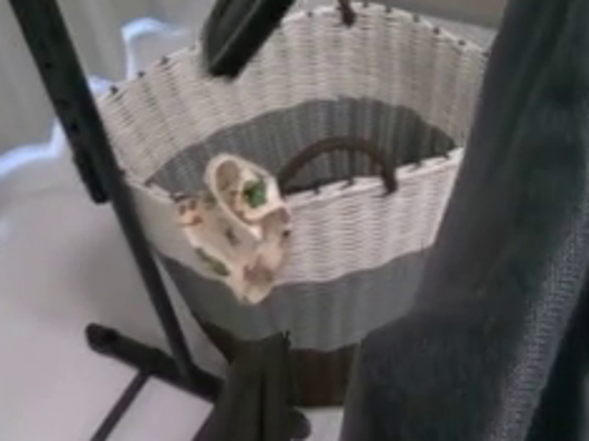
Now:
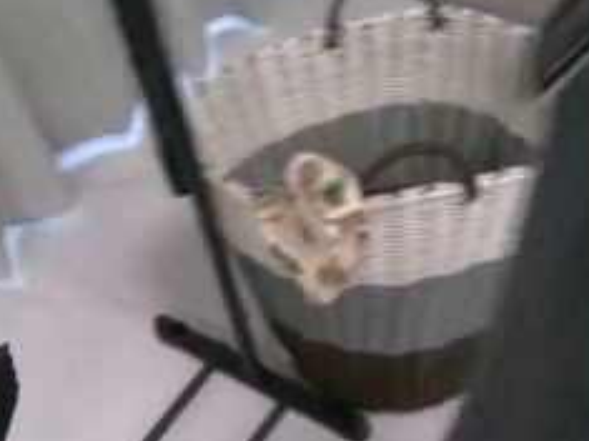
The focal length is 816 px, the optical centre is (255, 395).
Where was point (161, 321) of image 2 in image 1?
[92, 330]
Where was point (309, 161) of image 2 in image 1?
[227, 163]
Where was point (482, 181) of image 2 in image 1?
[401, 174]
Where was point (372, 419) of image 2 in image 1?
[309, 415]
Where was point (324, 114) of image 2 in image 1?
[243, 113]
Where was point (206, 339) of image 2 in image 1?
[139, 345]
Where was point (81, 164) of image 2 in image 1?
[3, 175]
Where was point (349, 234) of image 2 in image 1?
[273, 233]
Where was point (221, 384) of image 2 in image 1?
[157, 389]
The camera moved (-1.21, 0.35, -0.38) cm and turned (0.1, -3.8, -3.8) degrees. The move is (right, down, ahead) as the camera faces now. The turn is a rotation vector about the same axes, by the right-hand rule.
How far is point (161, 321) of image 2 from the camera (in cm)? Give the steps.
Match in image 1: (92, 330)
Lens distortion: small
Without the rotation = (92, 330) rotated by (-0.1, 3.8, 3.8) degrees = (152, 323)
Shift in x = 152 − 161 = -9 px, too small to triangulate
Estimated depth ≈ 134.1 cm
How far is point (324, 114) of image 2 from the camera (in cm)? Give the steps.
Match in image 1: (243, 113)
Lens distortion: small
Without the rotation = (243, 113) rotated by (-0.1, 3.8, 3.8) degrees = (316, 116)
Shift in x = 316 − 324 = -8 px, too small to triangulate
Estimated depth ≈ 110.1 cm
